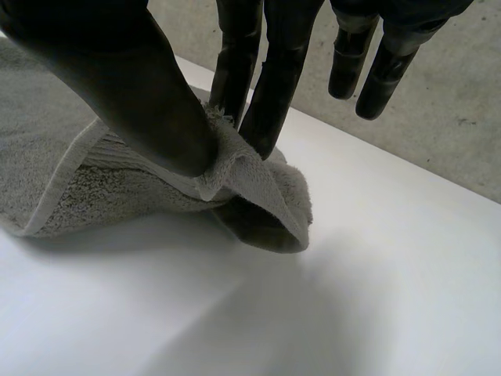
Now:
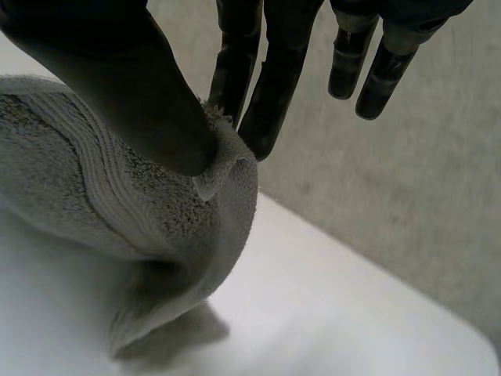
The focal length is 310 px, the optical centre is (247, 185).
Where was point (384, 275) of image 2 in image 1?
[449, 183]
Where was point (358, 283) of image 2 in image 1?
[423, 189]
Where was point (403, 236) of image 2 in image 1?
[471, 138]
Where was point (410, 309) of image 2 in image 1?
[484, 213]
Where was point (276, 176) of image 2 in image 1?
[318, 91]
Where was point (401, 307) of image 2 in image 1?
[474, 211]
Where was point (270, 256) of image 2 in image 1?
[326, 164]
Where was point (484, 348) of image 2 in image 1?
out of view
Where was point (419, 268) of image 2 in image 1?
[491, 172]
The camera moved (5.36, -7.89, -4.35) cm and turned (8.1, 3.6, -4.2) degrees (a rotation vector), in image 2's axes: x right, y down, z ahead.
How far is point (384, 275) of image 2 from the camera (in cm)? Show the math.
In image 1: (449, 183)
Lens distortion: small
With the camera's turn undone = (449, 183) rotated by (-8.1, -3.6, 4.2) degrees = (423, 240)
Disparity in x = 423 − 384 = 39 px
Pixels from centre = 423 − 247 = 176 px
Depth = (focal length × move right − pixels from centre × move ahead) ÷ disparity = (310 × 5.36 − 176 × (-4.35)) ÷ 39 = (1661.6 − (-765.6)) ÷ 39 = 2427.2 ÷ 39 = 62.2 cm
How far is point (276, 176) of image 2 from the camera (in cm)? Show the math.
In image 1: (318, 91)
Lens distortion: small
With the camera's turn undone = (318, 91) rotated by (-8.1, -3.6, 4.2) degrees = (301, 142)
Disparity in y = 142 − 176 = -34 px
Pixels from centre = 142 − 185 = -43 px
Depth = (focal length × move down − pixels from centre × move ahead) ÷ disparity = (310 × (-7.89) − (-43) × (-4.35)) ÷ (-34) = (-2445.9 − 187.05) ÷ (-34) = -2632.95 ÷ (-34) = 77.4 cm
